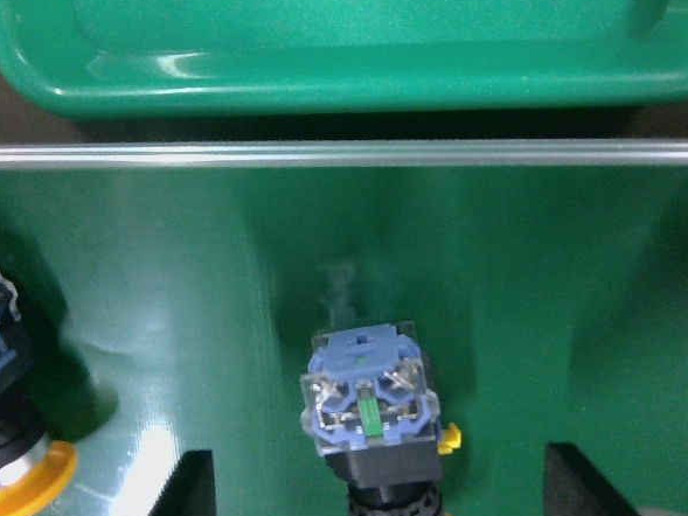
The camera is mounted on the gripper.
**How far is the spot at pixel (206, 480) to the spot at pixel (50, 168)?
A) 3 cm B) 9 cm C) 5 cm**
B)

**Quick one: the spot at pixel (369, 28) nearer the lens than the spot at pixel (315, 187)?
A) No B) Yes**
A)

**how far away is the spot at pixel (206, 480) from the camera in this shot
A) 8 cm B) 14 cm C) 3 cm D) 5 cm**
B)

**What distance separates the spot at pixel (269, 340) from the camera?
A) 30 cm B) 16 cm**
B)

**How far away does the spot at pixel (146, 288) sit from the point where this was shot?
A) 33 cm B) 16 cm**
B)

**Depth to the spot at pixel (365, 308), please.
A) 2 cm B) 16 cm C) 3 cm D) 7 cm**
B)

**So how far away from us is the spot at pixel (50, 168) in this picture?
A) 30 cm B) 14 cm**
B)

